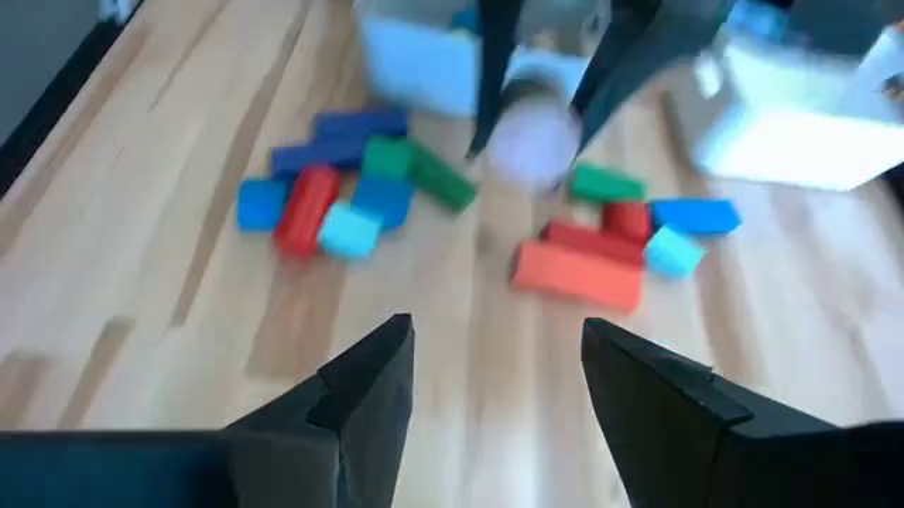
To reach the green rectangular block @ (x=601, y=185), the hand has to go right.
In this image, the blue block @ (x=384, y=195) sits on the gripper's left.
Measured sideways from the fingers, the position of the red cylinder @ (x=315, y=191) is 0.109 m to the left.
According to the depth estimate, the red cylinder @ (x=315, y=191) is 0.316 m from the camera.
